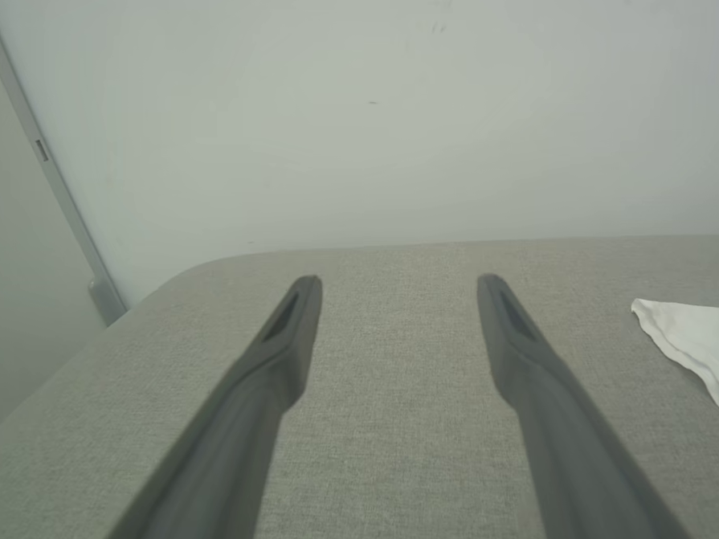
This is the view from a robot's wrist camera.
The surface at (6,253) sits 27.6 inches from the camera.
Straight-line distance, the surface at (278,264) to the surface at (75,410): 9.7 inches.
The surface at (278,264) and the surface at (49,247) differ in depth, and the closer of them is the surface at (278,264).
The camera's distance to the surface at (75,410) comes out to 13.4 inches.
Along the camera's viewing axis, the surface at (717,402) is 8.4 inches out.
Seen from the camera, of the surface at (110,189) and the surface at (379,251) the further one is the surface at (110,189).
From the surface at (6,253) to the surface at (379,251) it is 25.2 inches.
